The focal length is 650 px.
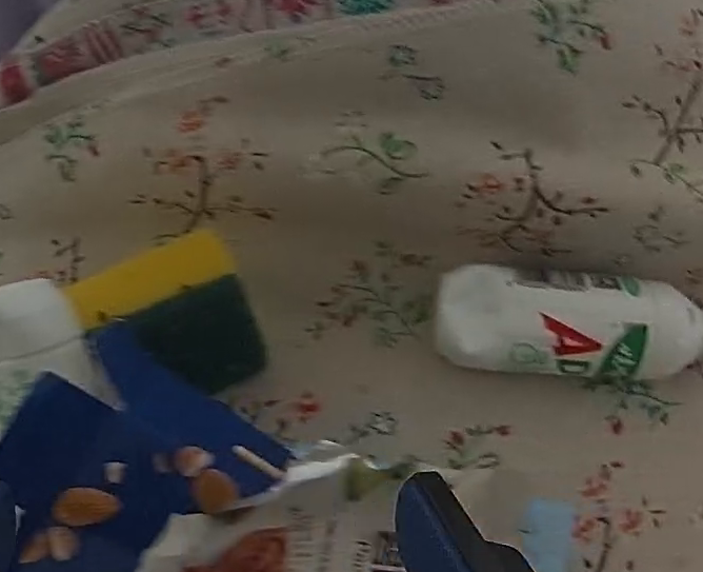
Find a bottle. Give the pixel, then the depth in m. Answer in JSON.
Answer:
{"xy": [573, 338], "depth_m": 0.227}

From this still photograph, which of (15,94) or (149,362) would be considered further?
(15,94)

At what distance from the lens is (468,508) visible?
0.163 m

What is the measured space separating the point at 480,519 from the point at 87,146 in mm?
199

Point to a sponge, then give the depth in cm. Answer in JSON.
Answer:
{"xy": [183, 301], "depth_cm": 20.1}

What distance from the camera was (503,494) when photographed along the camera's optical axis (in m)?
0.166

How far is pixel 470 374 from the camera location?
0.823 ft

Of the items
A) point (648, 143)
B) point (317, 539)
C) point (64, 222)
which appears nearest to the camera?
point (317, 539)

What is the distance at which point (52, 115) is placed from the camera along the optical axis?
241 millimetres

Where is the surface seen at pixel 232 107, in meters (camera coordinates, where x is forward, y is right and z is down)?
(0.225, -0.041, -0.064)

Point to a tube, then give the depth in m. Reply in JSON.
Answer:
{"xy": [9, 333], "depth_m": 0.163}

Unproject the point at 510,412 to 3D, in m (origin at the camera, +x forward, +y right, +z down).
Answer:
(0.241, 0.062, 0.047)

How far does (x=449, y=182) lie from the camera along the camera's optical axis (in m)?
0.221

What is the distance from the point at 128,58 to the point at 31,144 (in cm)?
6.5

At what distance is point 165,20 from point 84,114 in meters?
0.052

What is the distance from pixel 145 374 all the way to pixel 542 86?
0.164 m

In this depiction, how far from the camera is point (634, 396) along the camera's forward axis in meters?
0.244

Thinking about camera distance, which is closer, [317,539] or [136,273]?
[317,539]

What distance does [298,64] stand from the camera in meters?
0.214

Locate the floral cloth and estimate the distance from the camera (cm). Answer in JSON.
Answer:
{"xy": [573, 122], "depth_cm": 22.4}

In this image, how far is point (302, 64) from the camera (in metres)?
0.214
